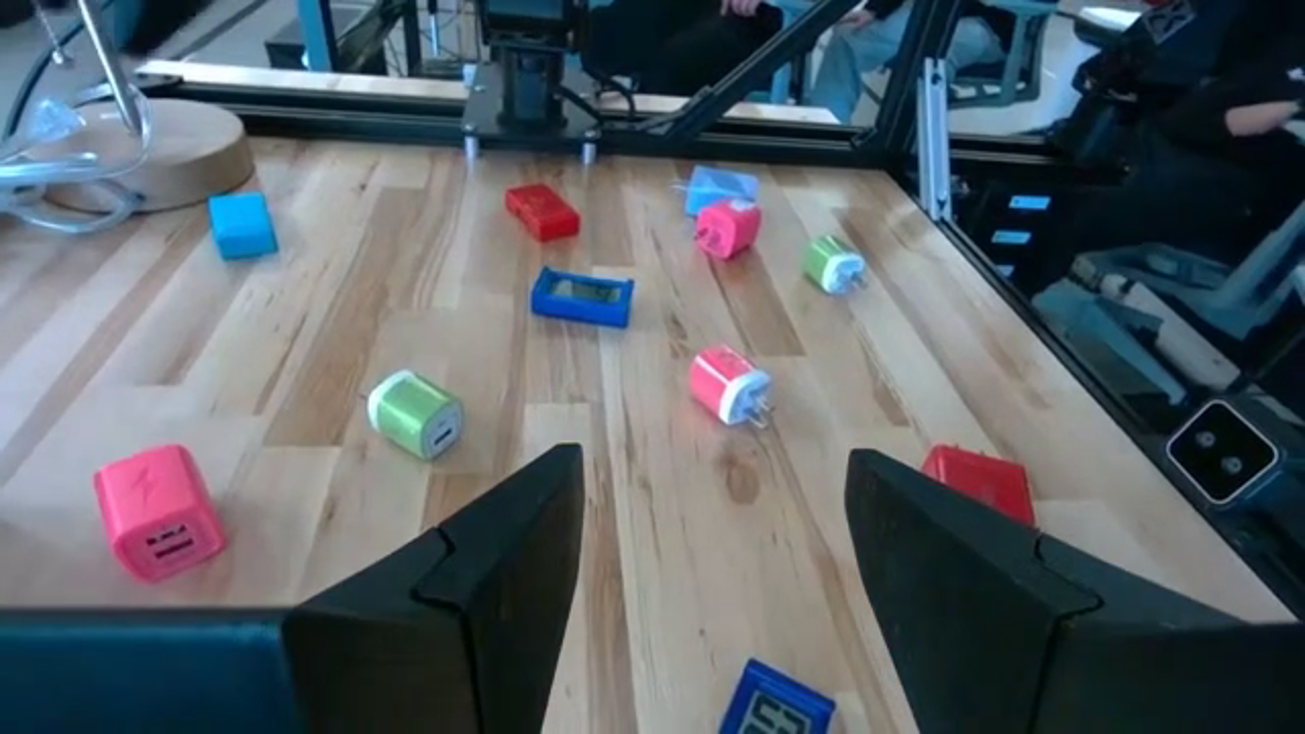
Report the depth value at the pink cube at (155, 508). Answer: 24.9 centimetres.
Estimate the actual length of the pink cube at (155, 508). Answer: 5.2 centimetres.
